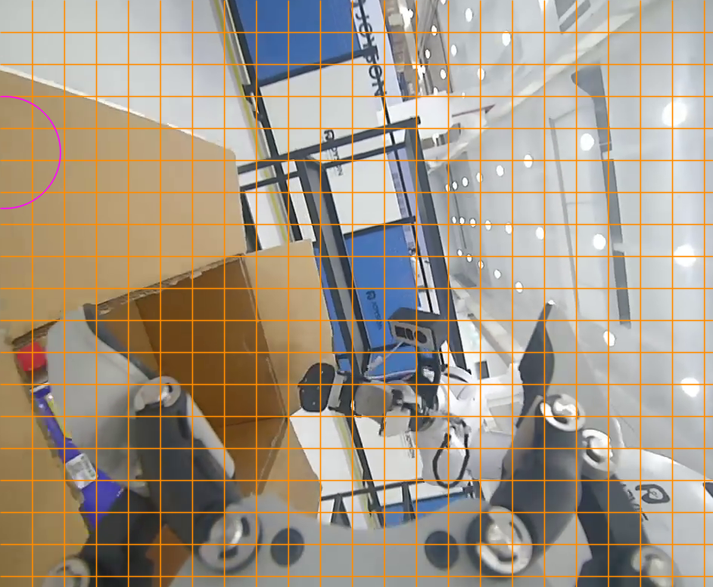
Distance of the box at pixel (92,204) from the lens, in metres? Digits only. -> 0.20
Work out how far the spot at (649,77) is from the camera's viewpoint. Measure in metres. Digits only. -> 3.43
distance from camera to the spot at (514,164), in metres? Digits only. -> 5.76
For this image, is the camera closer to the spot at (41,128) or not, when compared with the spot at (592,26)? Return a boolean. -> true
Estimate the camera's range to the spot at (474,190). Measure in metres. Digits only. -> 6.57
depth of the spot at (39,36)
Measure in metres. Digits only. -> 1.12
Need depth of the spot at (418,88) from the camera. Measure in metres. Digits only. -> 5.97
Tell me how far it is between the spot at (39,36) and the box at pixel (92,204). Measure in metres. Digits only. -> 1.52
